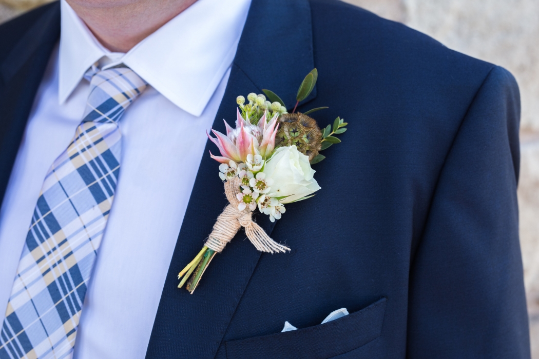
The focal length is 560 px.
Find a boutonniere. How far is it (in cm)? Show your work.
Pixel: (263, 171)
Endpoints: (192, 292), (316, 72)
Size in the image = sqrt((316 - 192)**2 + (292 - 72)**2) = 253 px
Real size ~ 14.7 cm
Depth = focal length * real size / size in the image = 560 * 14.7 / 253 = 32.5 cm
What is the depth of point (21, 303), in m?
0.37
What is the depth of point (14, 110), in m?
0.44
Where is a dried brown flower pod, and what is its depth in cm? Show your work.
Pixel: (299, 133)
Endpoints: (278, 120), (320, 147)
Size in the image = sqrt((320 - 278)**2 + (147 - 120)**2) = 50 px
Real size ~ 3.0 cm
Depth = focal length * real size / size in the image = 560 * 3.0 / 50 = 33.6 cm
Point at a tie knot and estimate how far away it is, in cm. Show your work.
Pixel: (112, 94)
Endpoints: (83, 121), (134, 72)
Size in the image = sqrt((134 - 83)**2 + (121 - 72)**2) = 71 px
Real size ~ 5.1 cm
Depth = focal length * real size / size in the image = 560 * 5.1 / 71 = 40.2 cm
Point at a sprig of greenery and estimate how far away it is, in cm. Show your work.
Pixel: (330, 137)
Endpoints: (312, 164), (342, 119)
Size in the image = sqrt((342 - 312)**2 + (164 - 119)**2) = 54 px
Real size ~ 3.3 cm
Depth = focal length * real size / size in the image = 560 * 3.3 / 54 = 34.2 cm
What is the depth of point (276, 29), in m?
0.39
